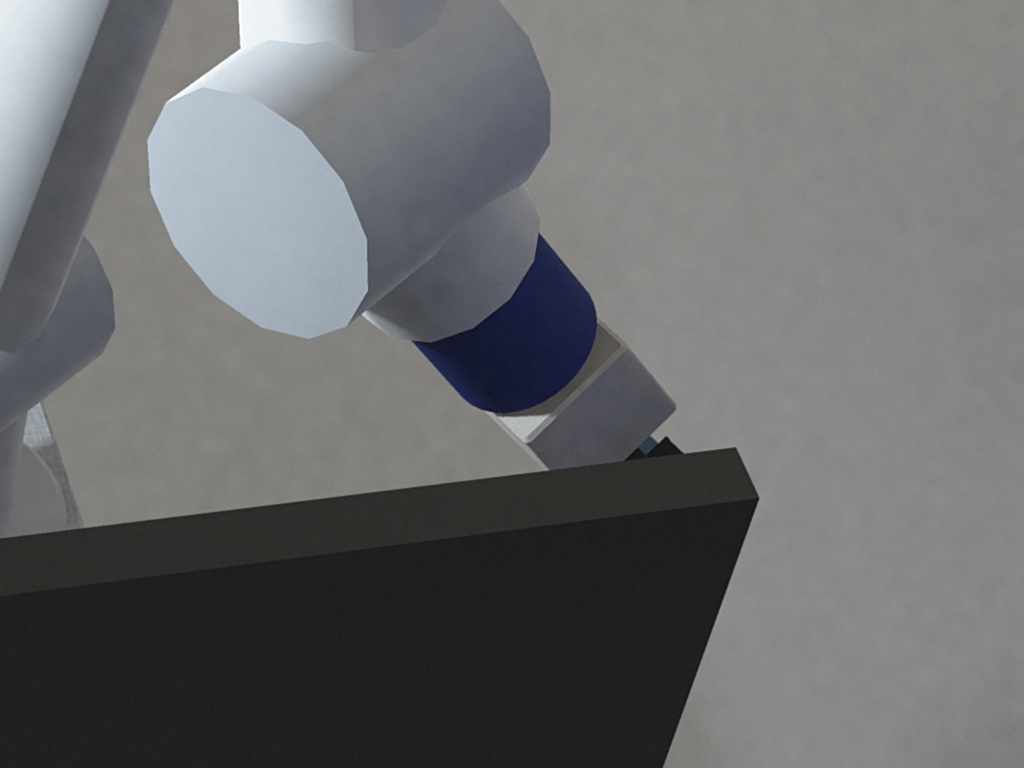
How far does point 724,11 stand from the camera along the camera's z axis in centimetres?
348.4

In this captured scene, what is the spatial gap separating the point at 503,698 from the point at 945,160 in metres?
2.197

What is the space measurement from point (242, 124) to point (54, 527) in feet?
1.863

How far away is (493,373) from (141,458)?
1.605m

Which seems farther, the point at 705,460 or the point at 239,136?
the point at 239,136

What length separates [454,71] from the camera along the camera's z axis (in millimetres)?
1357

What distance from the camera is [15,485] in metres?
1.844

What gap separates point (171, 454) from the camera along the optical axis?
303.4 centimetres

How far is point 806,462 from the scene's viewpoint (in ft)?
10.339

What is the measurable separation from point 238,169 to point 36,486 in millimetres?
563

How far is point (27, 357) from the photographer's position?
1.752 metres

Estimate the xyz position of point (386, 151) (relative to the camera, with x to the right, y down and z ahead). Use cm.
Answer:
(-4.0, -7.4, 133.0)

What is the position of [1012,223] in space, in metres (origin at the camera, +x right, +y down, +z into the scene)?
(0.403, -0.129, 3.376)

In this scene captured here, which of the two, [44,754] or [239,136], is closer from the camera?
[44,754]

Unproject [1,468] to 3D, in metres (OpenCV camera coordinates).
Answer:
(-0.220, 0.036, 1.813)

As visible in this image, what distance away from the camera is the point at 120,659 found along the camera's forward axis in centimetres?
118.5

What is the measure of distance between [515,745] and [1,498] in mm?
595

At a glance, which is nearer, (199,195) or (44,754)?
(44,754)

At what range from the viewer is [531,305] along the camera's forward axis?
1430 millimetres

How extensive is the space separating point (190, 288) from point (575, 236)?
31.7 centimetres

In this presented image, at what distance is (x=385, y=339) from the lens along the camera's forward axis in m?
3.153
